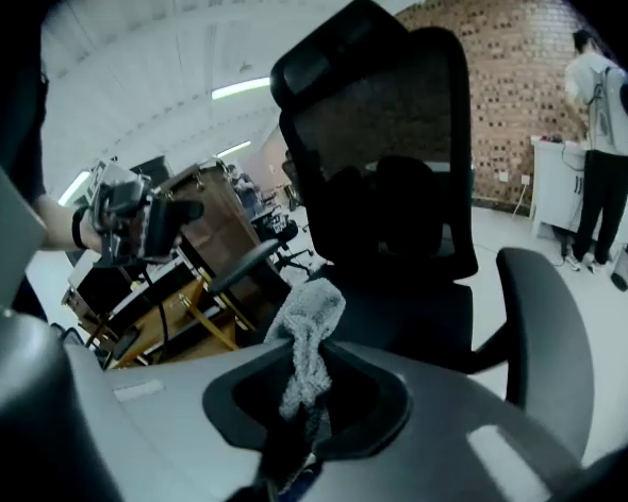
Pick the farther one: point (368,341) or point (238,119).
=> Point (238,119)
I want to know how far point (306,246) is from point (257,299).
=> 1381mm
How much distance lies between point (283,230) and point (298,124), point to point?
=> 971mm
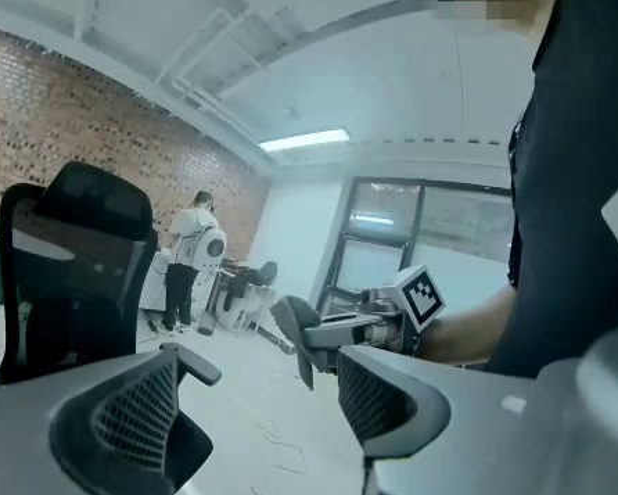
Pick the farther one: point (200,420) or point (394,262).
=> Point (394,262)
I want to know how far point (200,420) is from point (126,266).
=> 1116mm
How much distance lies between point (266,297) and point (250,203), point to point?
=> 1557mm
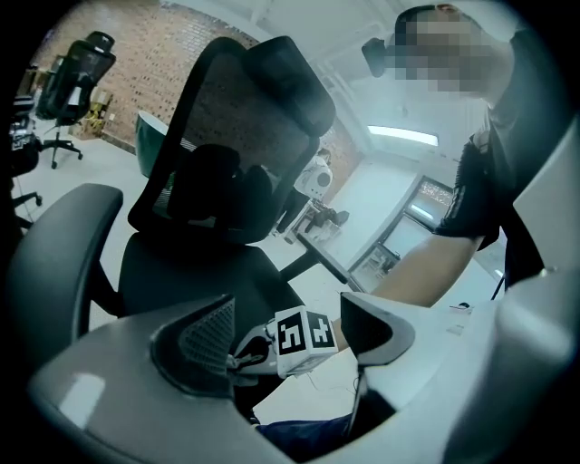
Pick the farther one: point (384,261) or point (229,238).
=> Point (384,261)
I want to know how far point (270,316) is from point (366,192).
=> 2974mm
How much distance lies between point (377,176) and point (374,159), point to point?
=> 487mm
